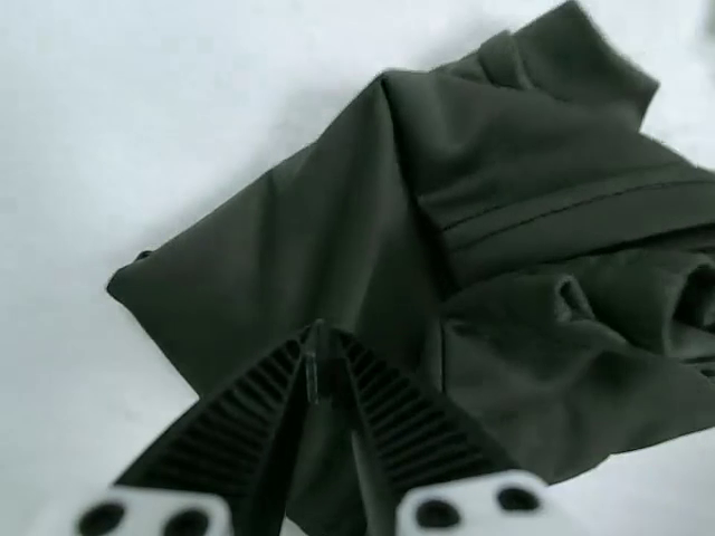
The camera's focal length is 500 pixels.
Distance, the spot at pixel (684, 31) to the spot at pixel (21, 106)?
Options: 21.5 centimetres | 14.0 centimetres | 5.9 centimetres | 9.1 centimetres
21.5 centimetres
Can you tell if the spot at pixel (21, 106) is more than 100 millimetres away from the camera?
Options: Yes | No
Yes
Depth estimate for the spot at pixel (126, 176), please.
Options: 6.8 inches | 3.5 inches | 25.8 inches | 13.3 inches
6.8 inches
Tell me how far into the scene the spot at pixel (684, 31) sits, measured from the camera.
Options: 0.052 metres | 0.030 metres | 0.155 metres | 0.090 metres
0.155 metres
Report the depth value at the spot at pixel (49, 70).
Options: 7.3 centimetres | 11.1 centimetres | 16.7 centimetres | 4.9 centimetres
16.7 centimetres
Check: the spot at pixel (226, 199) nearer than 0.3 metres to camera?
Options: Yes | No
Yes
